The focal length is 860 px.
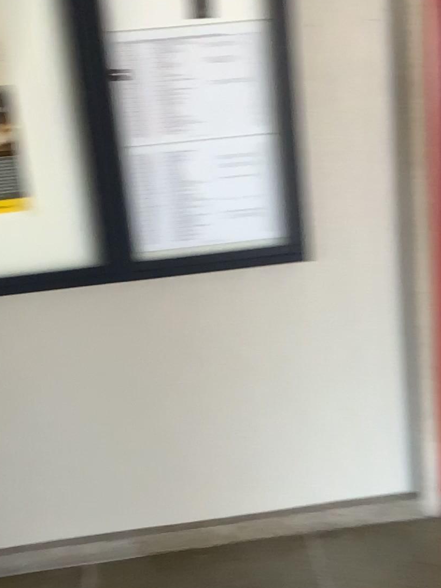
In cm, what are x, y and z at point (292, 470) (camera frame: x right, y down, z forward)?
(23, 55, 270)

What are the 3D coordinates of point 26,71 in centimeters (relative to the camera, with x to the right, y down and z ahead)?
(-52, -60, 230)

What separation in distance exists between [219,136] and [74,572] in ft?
4.49

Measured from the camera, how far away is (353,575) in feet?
8.12

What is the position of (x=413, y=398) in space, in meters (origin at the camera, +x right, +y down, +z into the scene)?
(0.60, 0.33, 2.69)

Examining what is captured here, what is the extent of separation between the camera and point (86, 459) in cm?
264

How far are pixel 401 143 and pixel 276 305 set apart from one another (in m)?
0.59

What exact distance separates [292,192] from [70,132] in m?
0.64

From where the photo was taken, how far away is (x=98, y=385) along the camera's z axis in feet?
8.46

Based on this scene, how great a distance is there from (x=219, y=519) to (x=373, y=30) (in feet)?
5.04

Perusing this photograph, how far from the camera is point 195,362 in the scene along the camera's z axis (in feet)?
8.45

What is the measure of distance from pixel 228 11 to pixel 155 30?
0.20 meters

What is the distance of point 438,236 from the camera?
252cm

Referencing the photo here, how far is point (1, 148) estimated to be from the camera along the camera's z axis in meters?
2.34

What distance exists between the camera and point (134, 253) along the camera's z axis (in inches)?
97.1

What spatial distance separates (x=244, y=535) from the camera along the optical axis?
2695mm

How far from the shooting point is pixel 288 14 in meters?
2.30
